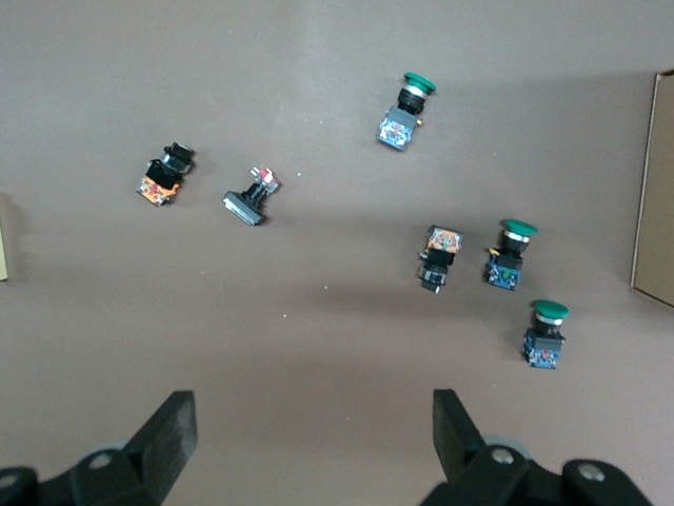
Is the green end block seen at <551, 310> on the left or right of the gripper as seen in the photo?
Right

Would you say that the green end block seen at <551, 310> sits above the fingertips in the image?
Yes

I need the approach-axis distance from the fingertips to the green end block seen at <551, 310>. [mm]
314 mm

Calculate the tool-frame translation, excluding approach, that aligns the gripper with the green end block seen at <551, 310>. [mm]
266 mm right / 44 mm down

